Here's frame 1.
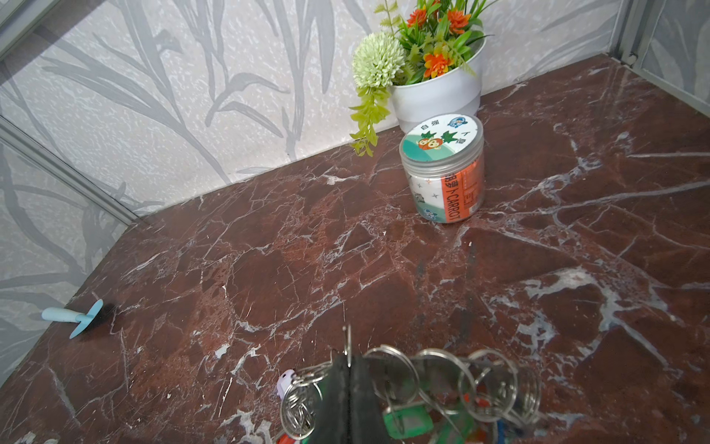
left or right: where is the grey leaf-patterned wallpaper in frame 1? left
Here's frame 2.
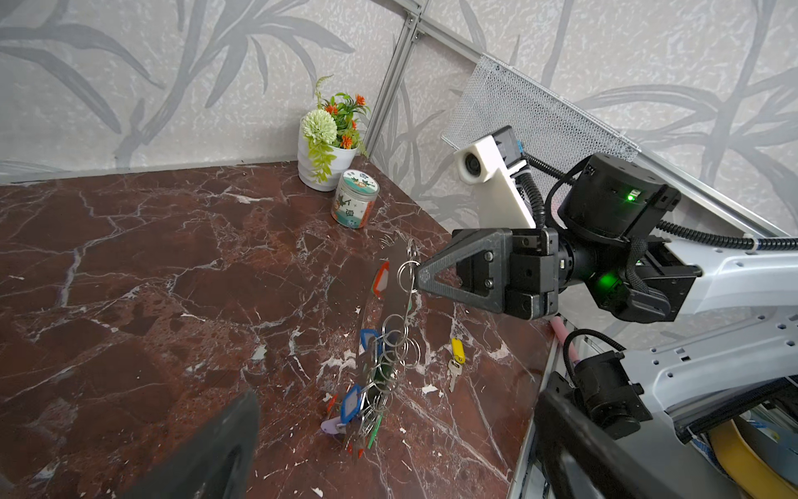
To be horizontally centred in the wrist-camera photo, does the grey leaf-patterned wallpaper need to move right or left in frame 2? right
